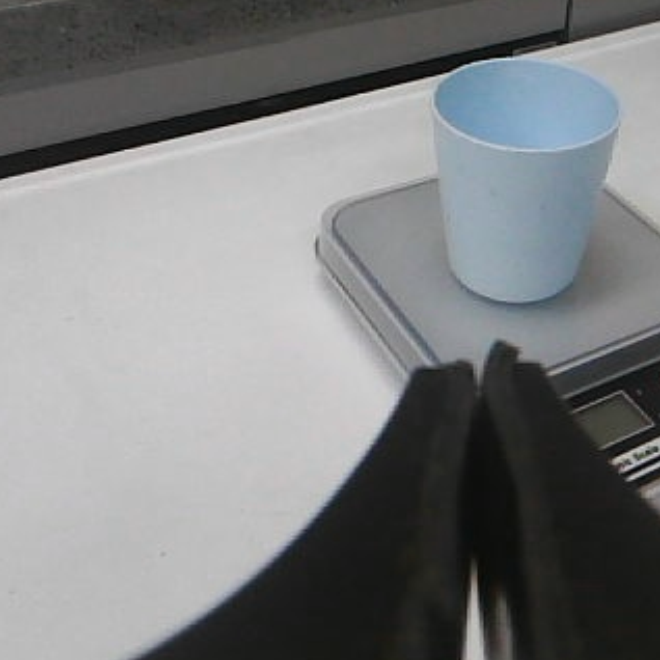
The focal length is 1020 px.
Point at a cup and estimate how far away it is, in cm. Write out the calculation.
Pixel: (526, 127)
Edge pixels: (526, 59), (526, 301)
Apparent span = 301 - 59 = 242 px
Physical span ≈ 10.3 cm
Depth = focal length * physical span / apparent span = 1020 * 10.3 / 242 = 43.4 cm
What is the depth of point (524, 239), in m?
0.400
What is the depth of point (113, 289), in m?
0.484
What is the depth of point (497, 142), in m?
0.446
